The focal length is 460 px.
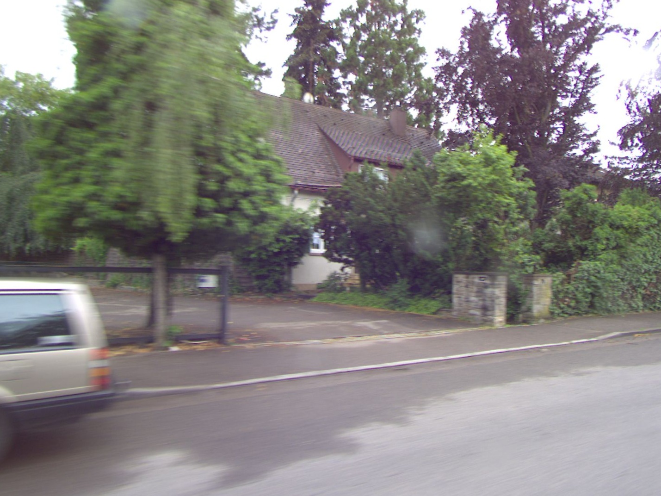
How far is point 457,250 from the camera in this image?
1326 cm

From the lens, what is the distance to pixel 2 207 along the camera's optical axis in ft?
85.4

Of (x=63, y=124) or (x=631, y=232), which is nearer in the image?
(x=63, y=124)

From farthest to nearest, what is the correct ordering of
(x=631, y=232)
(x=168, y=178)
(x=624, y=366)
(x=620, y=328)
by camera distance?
(x=631, y=232) → (x=620, y=328) → (x=624, y=366) → (x=168, y=178)

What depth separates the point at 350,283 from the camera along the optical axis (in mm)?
17679

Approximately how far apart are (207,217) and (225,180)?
0.71m

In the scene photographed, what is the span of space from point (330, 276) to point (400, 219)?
4.88 meters

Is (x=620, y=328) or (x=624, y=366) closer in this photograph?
(x=624, y=366)

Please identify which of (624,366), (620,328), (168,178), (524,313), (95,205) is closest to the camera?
(168,178)

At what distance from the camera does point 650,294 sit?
16229 millimetres

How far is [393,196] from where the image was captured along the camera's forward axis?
1486 cm

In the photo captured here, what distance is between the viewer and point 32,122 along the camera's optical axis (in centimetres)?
719

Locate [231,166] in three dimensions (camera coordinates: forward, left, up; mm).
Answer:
(7201, 1563, 1227)

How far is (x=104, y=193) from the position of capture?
6735 mm

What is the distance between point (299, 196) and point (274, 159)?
11.0 metres

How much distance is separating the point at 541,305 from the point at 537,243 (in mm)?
3642

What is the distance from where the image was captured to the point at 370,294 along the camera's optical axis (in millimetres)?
15595

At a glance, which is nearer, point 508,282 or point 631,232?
point 508,282

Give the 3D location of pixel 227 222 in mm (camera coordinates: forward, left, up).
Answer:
(7561, 1709, 398)

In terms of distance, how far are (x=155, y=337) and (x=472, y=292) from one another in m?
8.38

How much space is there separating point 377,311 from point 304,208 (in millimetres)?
5982

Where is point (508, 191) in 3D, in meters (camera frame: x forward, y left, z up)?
(15.06, -5.86, 1.79)

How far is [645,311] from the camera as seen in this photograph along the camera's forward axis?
49.4 feet
